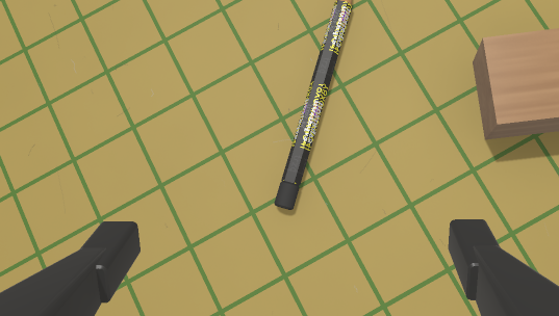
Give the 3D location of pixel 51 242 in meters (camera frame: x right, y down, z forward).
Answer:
(-0.128, 0.048, 0.355)

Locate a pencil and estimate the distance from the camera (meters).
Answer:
(314, 100), 0.330 meters

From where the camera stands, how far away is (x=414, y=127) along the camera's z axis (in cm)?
32.7

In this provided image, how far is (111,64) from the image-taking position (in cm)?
36.7

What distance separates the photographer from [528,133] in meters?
0.311

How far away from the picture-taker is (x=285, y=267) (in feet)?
1.075

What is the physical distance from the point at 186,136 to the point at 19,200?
104mm

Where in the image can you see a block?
(543, 81)

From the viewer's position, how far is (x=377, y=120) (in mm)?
332

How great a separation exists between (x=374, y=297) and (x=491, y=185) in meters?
0.088

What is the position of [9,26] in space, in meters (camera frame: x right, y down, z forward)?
(-0.166, -0.082, 0.384)

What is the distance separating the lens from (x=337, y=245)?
32.4cm

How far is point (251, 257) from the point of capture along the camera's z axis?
33.2cm

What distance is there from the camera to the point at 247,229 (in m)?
0.335
